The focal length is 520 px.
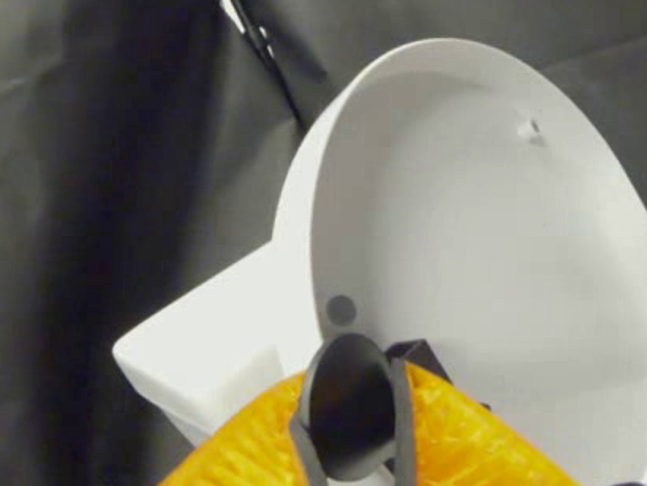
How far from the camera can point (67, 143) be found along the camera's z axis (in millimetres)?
441

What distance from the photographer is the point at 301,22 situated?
2.067ft

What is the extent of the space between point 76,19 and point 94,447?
47.9 cm

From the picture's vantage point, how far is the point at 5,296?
39.0 centimetres

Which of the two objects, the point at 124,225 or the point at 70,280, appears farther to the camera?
the point at 124,225

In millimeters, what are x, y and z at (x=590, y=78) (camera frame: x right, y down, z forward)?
(307, -210, 511)

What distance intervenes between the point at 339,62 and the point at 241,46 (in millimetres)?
133

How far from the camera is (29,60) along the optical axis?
1.331 feet

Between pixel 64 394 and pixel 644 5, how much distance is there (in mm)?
757

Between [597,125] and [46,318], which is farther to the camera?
[597,125]

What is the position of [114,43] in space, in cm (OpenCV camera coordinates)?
(-22.6, -22.8, 47.5)

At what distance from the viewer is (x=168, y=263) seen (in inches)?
21.08

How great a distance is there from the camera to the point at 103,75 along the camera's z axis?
0.469 metres

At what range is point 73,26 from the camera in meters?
0.435

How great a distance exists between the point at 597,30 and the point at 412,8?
0.748ft

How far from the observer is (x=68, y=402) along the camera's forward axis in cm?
42.3

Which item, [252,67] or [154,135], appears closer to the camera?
[154,135]
